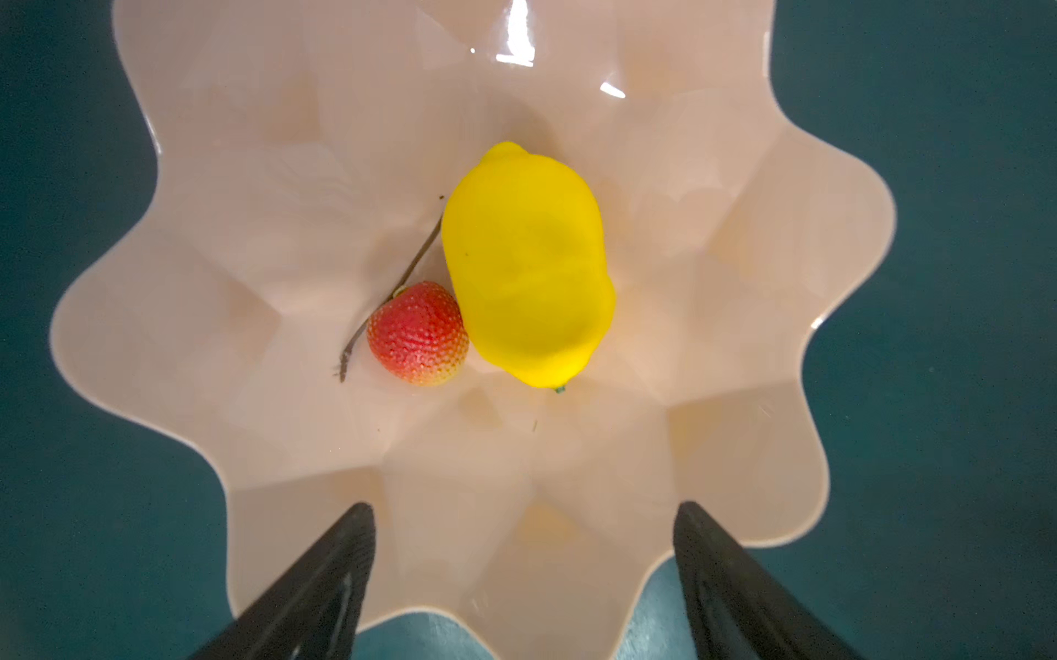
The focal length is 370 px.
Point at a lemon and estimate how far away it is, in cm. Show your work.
Pixel: (523, 239)
Edges: (453, 285), (604, 246)
Span in the image = √((604 - 453)² + (285 - 246)²) = 156 px
Physical span ≈ 5.5 cm
Depth = focal length × physical span / span in the image = 370 × 5.5 / 156 = 13.0 cm
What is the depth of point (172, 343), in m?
0.118
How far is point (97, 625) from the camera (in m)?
0.175
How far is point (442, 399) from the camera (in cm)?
17.1
